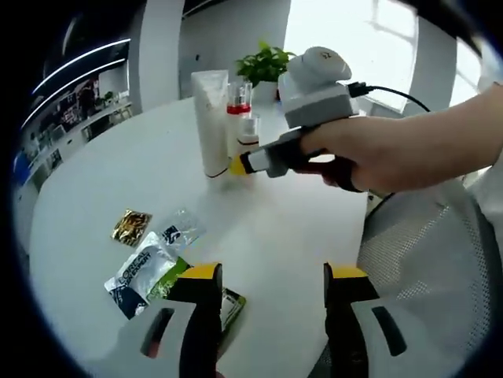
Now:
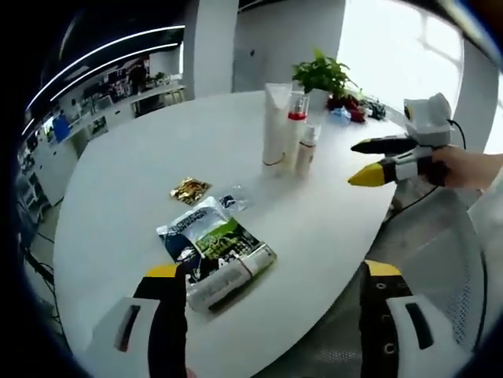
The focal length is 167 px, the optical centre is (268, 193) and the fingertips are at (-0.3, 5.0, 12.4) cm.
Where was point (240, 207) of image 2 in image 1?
[187, 240]
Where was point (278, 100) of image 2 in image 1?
[212, 91]
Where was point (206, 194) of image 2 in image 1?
[147, 228]
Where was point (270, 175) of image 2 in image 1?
[216, 189]
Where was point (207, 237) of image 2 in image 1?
[156, 288]
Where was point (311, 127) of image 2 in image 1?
[250, 120]
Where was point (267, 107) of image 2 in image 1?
[198, 103]
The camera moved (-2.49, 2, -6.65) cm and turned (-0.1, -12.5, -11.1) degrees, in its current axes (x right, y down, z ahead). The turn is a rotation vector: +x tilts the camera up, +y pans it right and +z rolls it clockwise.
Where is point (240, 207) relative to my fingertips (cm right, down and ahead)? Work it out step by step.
Same point in image 1: (187, 240)
Lens distortion: too large to triangulate
Depth ≈ 28.4 cm
Right of the camera = (x - centre x) · depth / focal length = (240 - 268) · 28.4 / 167 = -4.8 cm
Down from the camera = (y - centre y) · depth / focal length = (207 - 193) · 28.4 / 167 = 2.4 cm
From the fingertips = (right, down, depth) - fingertips = (-4.8, 2.4, 28.4) - (-0.3, 5.0, 12.4) = (-4.5, -2.6, 16.0) cm
Between the fingers? no
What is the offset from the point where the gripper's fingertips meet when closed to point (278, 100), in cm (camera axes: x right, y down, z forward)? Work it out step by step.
Same point in image 1: (212, 91)
Lens distortion: too large to triangulate
Depth ≈ 24.3 cm
Right of the camera ≈ 1.7 cm
Down from the camera ≈ -15.3 cm
From the fingertips = (right, down, depth) - fingertips = (1.7, -15.3, 24.3) - (-0.3, 5.0, 12.4) = (2.0, -20.3, 11.9) cm
Between the fingers? no
